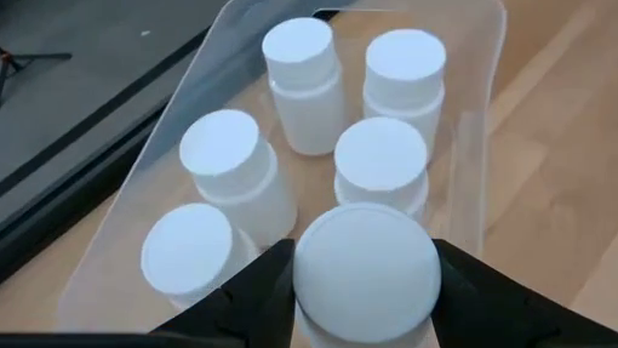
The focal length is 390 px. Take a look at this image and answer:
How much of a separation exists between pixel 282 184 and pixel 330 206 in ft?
0.149

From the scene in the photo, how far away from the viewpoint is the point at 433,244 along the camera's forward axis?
92mm

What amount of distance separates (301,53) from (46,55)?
202.9 centimetres

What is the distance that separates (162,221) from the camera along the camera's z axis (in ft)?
0.467

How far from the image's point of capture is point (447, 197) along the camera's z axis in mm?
213

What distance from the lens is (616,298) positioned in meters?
0.173

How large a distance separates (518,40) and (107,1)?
216.3 cm

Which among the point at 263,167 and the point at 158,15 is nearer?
the point at 263,167

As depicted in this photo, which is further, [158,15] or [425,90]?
[158,15]

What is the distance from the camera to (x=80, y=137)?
4.808 ft

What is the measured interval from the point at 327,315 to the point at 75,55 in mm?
2040

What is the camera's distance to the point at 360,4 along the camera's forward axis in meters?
0.208

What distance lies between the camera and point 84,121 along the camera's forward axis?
1.512m

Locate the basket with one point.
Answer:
(478, 41)

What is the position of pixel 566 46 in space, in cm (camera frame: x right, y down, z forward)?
(17.4, -8.6, 26.4)

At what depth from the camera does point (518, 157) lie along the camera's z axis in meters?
0.222

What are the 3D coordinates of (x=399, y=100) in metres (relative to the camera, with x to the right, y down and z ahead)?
(0.040, -0.033, 0.176)

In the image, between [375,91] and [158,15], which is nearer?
[375,91]
